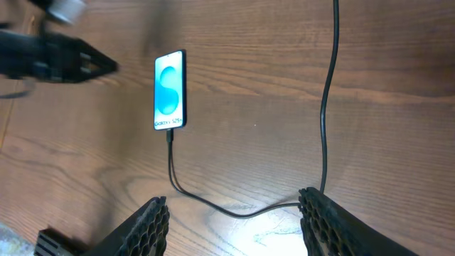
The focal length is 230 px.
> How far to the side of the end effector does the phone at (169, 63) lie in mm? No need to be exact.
117 mm left
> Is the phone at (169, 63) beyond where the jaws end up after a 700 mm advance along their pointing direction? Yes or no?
no
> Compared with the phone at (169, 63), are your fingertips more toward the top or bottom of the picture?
bottom
